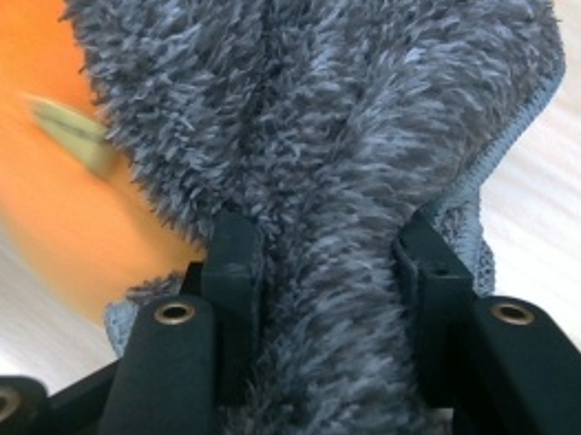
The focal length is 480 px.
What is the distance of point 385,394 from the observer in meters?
0.073

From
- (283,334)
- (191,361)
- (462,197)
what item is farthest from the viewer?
(462,197)

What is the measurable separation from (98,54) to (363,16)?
0.051 meters

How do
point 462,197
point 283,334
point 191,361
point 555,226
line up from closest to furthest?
point 191,361 → point 283,334 → point 462,197 → point 555,226

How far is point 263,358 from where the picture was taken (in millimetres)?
82

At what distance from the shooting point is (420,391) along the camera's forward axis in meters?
0.077

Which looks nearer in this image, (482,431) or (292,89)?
(482,431)

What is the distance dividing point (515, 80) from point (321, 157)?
0.131 feet

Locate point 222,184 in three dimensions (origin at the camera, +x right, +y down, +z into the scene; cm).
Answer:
(-1.3, -0.6, 9.3)

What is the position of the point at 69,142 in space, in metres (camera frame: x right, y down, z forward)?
(-0.054, -0.018, 0.115)

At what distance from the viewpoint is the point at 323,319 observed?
0.078 metres

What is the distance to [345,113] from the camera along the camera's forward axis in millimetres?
91

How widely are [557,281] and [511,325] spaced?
0.166 metres

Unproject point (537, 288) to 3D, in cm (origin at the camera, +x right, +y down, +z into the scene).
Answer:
(10.5, 3.0, 20.8)

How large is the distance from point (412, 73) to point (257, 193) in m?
0.036

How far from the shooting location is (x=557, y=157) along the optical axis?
23.2 cm

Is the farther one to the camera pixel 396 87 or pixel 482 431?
pixel 396 87

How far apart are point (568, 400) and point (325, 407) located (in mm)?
32

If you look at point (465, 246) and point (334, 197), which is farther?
point (465, 246)

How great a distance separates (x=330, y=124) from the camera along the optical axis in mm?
90

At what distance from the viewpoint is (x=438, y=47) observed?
3.55 inches

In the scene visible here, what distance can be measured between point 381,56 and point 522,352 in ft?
0.189

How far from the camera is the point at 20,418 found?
2.15 inches
